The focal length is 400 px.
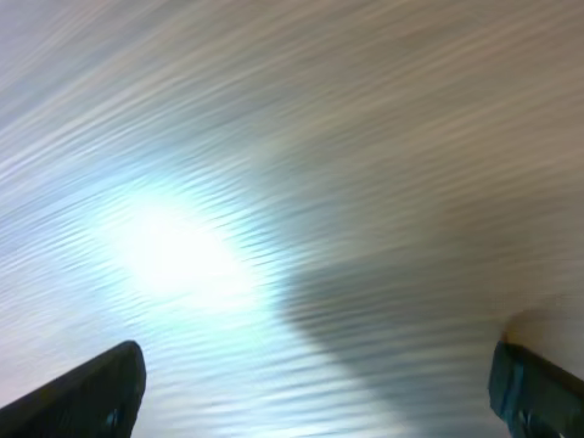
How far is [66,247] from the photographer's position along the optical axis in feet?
0.55

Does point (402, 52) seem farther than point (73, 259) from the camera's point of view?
No

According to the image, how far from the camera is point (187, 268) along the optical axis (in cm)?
13.6

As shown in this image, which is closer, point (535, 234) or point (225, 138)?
point (535, 234)

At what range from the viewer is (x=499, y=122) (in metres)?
0.09

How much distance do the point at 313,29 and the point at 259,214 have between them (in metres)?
0.05

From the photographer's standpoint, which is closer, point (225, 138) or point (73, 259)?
point (225, 138)

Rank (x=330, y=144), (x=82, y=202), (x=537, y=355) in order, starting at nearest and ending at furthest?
(x=537, y=355)
(x=330, y=144)
(x=82, y=202)

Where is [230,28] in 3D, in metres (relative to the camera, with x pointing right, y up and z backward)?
(-0.018, 0.057, -0.119)

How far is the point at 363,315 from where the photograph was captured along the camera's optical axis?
10.7 centimetres

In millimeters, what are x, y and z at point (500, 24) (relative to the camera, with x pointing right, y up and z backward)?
(47, 43, -84)

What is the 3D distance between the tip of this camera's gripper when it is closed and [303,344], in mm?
23

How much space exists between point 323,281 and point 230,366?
1.83 inches

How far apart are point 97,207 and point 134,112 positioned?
0.132 ft

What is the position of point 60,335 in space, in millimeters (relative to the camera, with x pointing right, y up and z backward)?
(-98, -49, -175)

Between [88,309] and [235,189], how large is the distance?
0.09 metres

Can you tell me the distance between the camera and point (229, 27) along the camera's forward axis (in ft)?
0.39

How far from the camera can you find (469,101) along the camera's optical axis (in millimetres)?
89

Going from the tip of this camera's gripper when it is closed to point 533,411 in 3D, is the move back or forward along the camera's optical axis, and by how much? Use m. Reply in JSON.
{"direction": "back", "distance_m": 0.017}

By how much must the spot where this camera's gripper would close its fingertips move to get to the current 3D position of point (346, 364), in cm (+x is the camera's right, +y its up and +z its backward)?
(0.8, -0.6, -1.6)

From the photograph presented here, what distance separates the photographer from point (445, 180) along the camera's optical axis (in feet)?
0.30

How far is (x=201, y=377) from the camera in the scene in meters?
0.14

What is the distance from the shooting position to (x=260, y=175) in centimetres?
11.8

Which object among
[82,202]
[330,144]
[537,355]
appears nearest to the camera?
[537,355]

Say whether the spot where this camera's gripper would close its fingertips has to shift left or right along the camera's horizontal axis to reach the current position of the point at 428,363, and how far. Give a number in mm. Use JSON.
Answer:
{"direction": "right", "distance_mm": 28}

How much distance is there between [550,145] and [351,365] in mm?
75

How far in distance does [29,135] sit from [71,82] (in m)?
0.03
